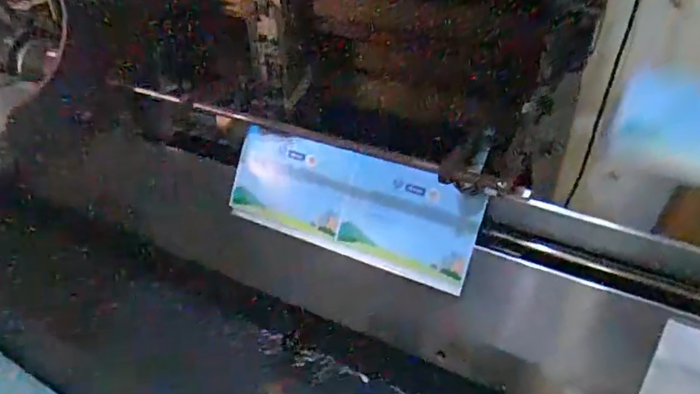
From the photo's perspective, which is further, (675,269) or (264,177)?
(264,177)

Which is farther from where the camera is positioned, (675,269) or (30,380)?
(30,380)

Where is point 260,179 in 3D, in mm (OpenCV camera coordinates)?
(-110, -22, 659)

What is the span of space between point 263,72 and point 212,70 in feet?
0.486

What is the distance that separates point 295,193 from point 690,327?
1.403ft

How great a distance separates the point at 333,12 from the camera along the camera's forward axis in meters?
0.588

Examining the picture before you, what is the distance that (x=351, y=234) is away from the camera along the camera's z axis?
0.607m

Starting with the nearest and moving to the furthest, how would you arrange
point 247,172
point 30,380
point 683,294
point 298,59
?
point 683,294
point 298,59
point 247,172
point 30,380

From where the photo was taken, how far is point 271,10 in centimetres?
57.2

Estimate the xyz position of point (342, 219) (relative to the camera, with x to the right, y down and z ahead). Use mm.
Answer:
(-9, 26, 614)

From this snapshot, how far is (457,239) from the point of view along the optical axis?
0.554 meters

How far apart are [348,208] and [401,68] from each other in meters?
0.169

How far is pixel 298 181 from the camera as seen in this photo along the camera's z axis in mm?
642

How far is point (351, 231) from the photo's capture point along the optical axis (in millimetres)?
608

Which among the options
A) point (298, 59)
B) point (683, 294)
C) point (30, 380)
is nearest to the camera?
point (683, 294)

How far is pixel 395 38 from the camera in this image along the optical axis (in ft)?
1.916

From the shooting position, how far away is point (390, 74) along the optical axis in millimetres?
599

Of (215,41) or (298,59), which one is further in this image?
(215,41)

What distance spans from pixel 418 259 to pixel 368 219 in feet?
0.246

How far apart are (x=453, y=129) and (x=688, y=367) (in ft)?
1.054

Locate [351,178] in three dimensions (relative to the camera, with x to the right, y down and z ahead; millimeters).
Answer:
(2, -22, 616)

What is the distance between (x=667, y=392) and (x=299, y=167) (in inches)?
17.69

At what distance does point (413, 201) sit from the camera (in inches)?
22.94
